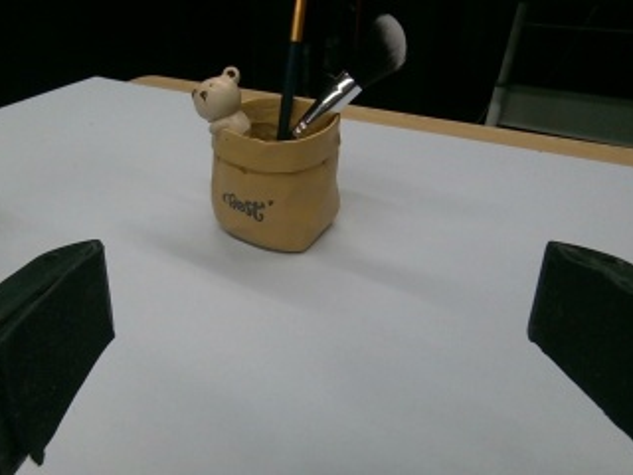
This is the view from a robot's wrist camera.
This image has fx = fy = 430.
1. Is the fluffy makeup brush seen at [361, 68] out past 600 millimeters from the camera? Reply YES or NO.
NO.
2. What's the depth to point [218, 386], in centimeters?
19.2 centimeters.
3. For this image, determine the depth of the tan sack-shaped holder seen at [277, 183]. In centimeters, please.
24.2 centimeters.
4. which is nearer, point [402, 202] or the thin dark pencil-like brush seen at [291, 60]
The thin dark pencil-like brush seen at [291, 60].
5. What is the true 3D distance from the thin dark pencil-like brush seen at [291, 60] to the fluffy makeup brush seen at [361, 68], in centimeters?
5.2 centimeters.
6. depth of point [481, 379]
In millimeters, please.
199 millimeters.
